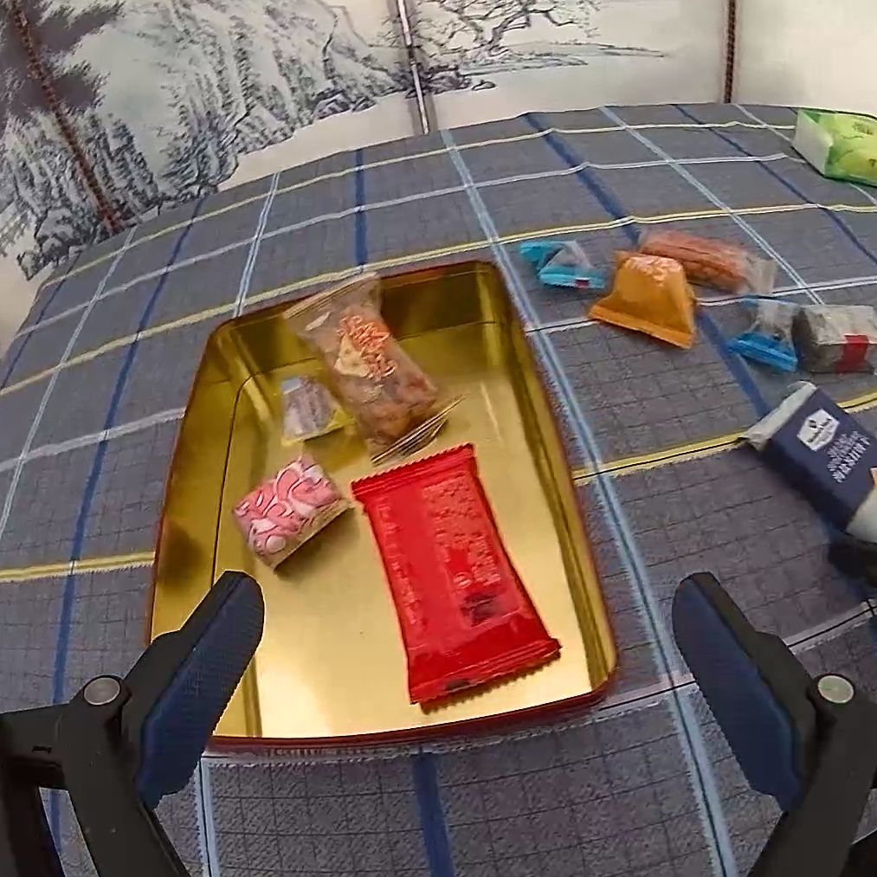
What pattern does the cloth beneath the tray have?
Plaid with crossing stripes

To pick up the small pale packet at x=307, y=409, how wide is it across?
~1.2 in

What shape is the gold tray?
It is a shallow rectangle with rounded corners.

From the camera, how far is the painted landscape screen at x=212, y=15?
~18.3 in

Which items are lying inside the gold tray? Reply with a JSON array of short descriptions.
["red wrapper", "pink and white cube-like packet", "clear packet with brown contents", "small pale packet"]

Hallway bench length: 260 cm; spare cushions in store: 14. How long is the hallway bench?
260 cm

